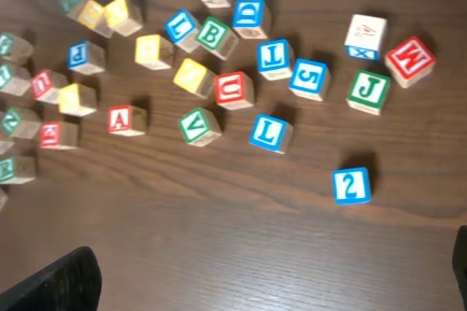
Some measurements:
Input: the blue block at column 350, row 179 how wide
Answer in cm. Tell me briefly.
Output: The blue block at column 350, row 179 is approximately 3.1 centimetres in width.
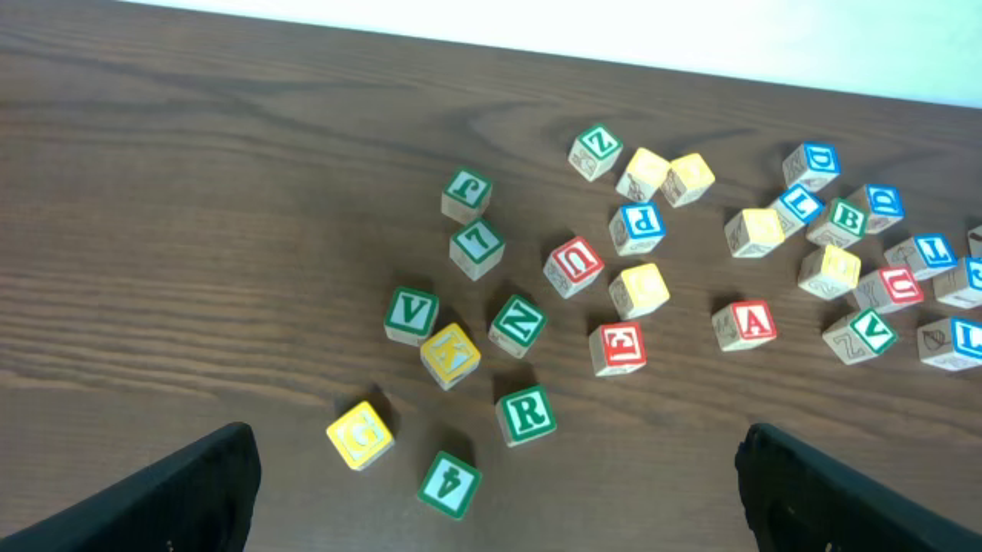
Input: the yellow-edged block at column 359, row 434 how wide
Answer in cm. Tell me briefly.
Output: The yellow-edged block at column 359, row 434 is approximately 3.0 centimetres in width.
